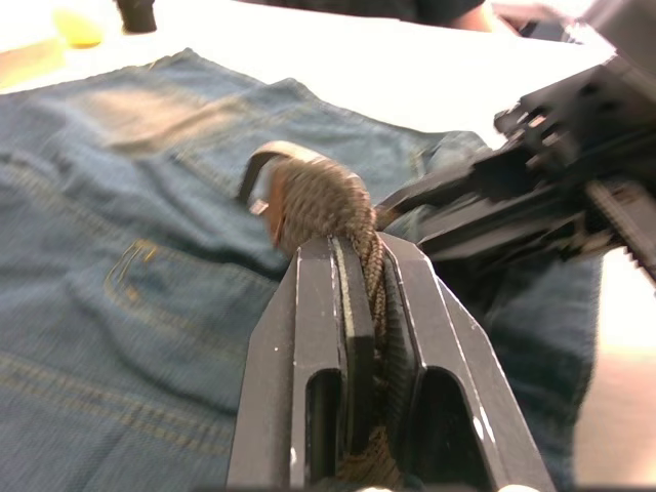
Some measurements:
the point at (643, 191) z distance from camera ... 11.0 centimeters.
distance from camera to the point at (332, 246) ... 8.0 centimeters.
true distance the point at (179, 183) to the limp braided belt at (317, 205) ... 19.7 centimeters.
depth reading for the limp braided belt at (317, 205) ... 9.7 centimeters.
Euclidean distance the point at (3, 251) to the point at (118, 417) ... 13.2 centimeters.
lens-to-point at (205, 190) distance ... 26.4 centimeters.
